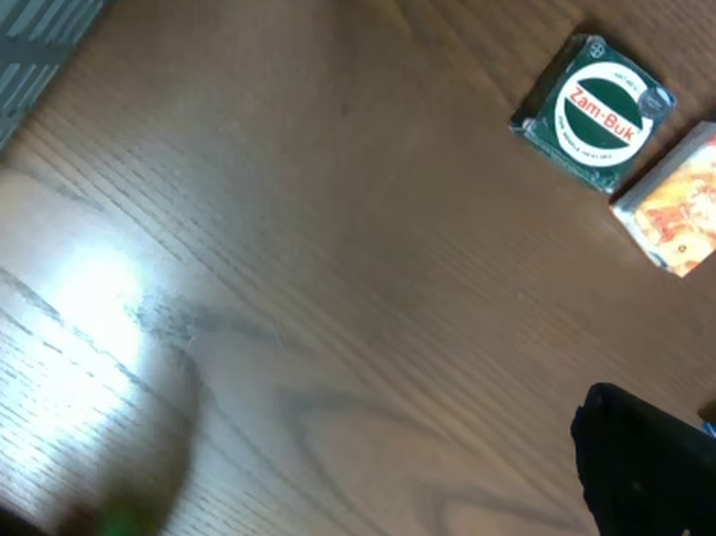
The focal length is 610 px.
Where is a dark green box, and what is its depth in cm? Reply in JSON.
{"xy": [591, 114], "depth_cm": 32.7}
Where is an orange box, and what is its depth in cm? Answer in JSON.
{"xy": [703, 193], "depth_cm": 32.9}
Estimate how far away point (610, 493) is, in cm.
8.3
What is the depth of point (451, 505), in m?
0.383
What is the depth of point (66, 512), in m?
0.373
